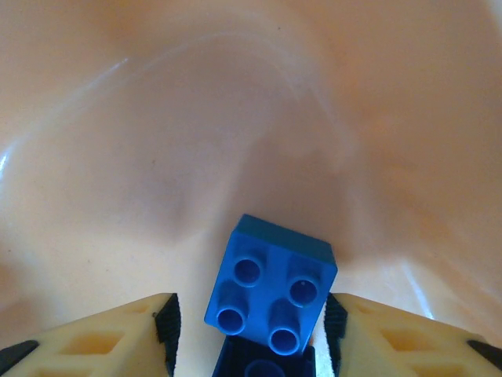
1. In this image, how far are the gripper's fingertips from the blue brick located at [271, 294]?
around 0.3 inches
